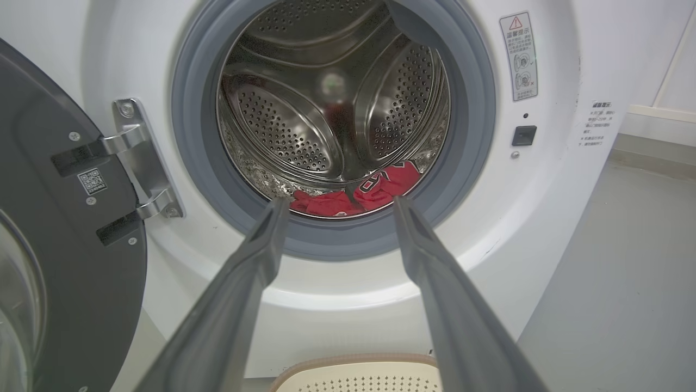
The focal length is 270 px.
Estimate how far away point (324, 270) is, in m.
0.386
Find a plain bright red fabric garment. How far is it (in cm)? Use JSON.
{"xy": [395, 178], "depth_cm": 47.7}
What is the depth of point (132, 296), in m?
0.285
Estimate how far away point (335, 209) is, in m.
0.498
